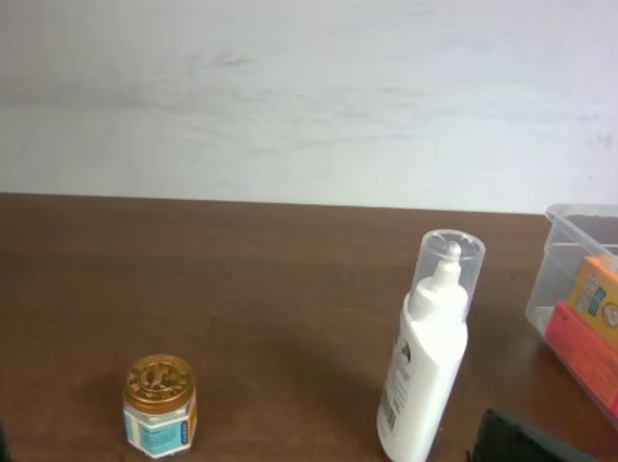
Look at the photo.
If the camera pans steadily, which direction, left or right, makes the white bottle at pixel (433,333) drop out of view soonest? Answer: Left
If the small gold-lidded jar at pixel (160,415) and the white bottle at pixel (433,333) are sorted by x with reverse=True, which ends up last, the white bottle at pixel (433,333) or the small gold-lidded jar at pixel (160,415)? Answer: The small gold-lidded jar
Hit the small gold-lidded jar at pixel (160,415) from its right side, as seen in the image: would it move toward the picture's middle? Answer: No
